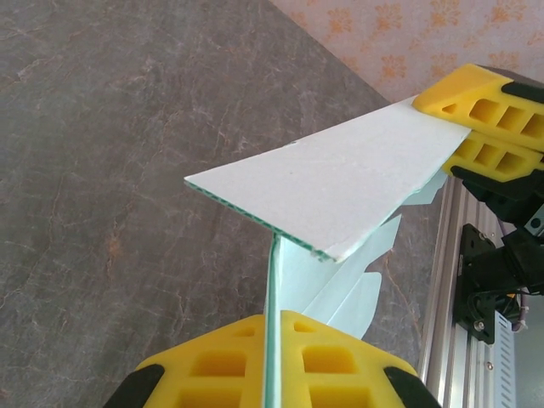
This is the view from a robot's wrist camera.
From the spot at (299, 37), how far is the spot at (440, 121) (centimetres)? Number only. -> 54.6
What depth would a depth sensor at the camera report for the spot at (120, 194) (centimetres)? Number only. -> 33.1
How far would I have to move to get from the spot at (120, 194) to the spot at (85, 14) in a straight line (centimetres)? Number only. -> 26.0
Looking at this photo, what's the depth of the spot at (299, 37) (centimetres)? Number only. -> 63.2
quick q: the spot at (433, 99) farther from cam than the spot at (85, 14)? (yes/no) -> No.
